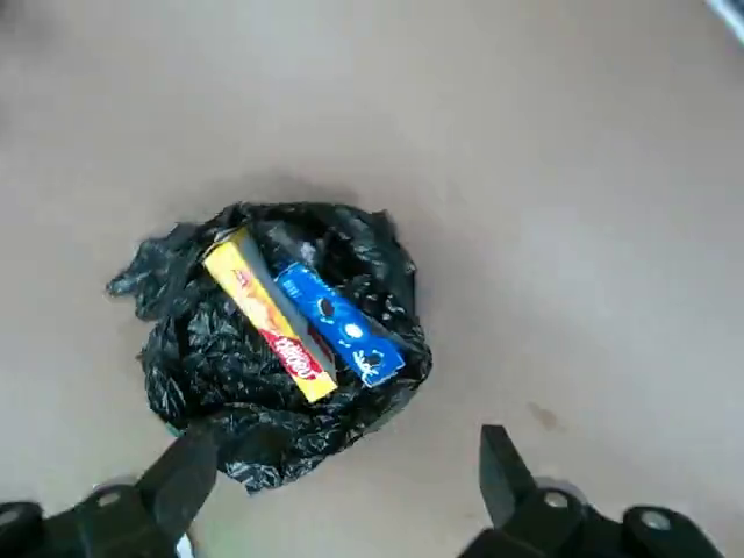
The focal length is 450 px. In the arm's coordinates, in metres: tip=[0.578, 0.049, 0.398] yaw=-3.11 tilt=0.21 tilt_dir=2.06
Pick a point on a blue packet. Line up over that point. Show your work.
Blue packet: at (370, 355)
Going straight down, the gripper lands at: (340, 238)
Gap right in the image: about 0.029 m
Gap up in the image: about -0.144 m
Image right, in the arm's axes = (cos(yaw), sin(yaw)) = (cos(-3.11), sin(-3.11)) = (-1.000, -0.032)
Image up, in the arm's axes = (-sin(yaw), cos(yaw)) = (0.032, -1.000)
Move = gap right * image right + gap up * image up = 0.029 * (-1.000, -0.032) + (-0.144) * (0.032, -1.000) = (-0.034, 0.143) m
New position = tip + move = (0.578, 0.049) + (-0.034, 0.143) = (0.544, 0.192) m
Length of the move = sqrt((-0.034)^2 + 0.143^2) = 0.147 m
Already lined up (within 0.02 m)? 0.147 >= 0.02, so no
